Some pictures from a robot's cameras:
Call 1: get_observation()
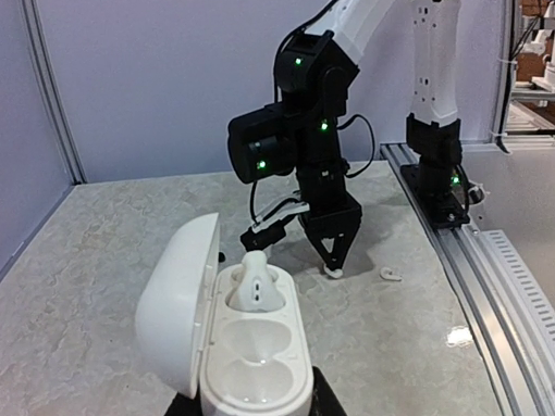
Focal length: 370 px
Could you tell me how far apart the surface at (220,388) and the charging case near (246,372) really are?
0.7 cm

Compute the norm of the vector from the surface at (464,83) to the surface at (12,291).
96.7 cm

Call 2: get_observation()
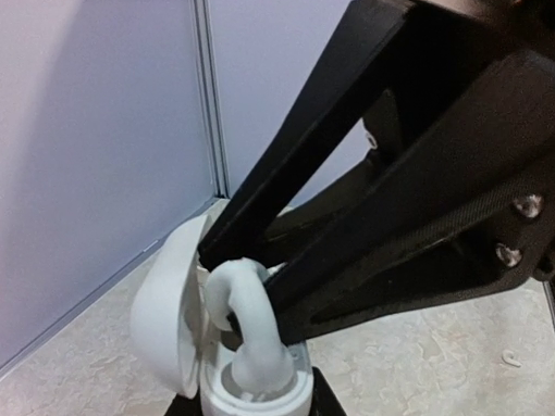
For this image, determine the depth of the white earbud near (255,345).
6.7 cm

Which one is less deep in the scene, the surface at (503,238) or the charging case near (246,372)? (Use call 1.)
the charging case near (246,372)

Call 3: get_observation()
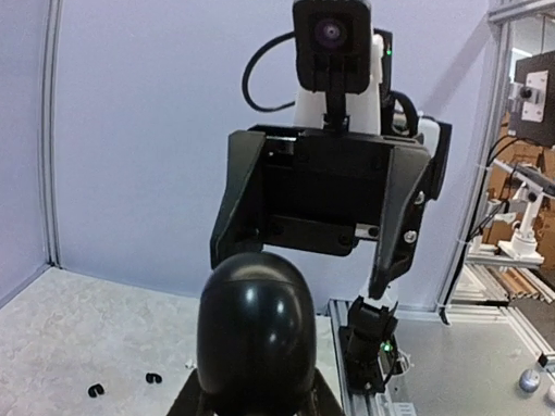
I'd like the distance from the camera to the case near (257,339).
6.6 cm

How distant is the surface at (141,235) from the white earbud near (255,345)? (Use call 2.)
69.1 cm

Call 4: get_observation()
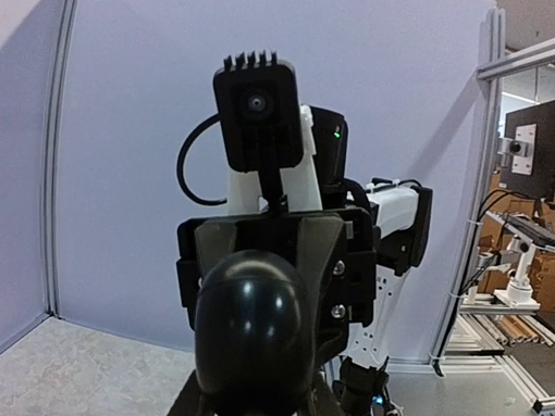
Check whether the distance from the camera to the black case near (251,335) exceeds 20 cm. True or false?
false

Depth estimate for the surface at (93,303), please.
86.9 cm

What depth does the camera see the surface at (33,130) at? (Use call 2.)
44.9 cm

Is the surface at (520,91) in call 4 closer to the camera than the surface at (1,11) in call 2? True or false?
false

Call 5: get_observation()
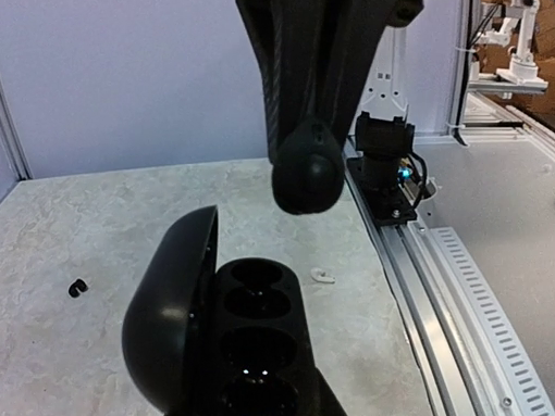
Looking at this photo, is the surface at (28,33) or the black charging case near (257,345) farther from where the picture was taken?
the surface at (28,33)

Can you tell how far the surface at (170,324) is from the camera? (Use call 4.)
86.6 cm

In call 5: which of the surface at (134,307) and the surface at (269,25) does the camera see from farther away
the surface at (269,25)

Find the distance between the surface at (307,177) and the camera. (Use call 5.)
7.6 cm

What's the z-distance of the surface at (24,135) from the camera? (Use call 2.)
43.6 cm

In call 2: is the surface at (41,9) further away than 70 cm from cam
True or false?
false

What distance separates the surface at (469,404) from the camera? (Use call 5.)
29.1 cm

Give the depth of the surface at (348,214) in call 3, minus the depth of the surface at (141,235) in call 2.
-49.8 cm

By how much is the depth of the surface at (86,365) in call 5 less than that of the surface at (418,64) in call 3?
36.3 cm

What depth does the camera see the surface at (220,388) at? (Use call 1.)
6.8 cm

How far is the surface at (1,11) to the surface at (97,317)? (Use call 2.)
47.9 cm

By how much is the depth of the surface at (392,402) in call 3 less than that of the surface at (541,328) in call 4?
210.7 cm

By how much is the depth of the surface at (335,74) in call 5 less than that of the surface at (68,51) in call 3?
64.0 cm

